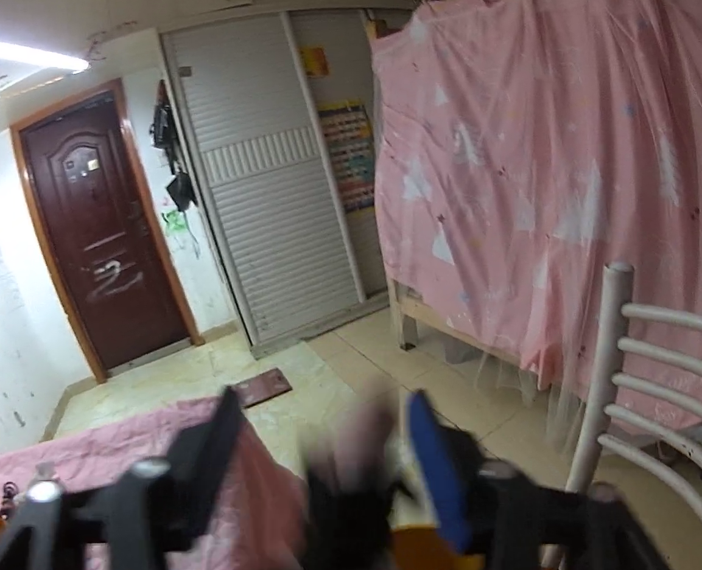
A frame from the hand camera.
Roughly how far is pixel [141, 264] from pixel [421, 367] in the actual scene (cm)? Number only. 204.6
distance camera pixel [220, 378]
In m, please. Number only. 2.052
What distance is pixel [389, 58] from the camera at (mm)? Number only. 1455
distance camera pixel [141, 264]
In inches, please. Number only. 95.3
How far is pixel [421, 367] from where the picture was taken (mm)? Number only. 1729
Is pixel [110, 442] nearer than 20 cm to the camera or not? Nope
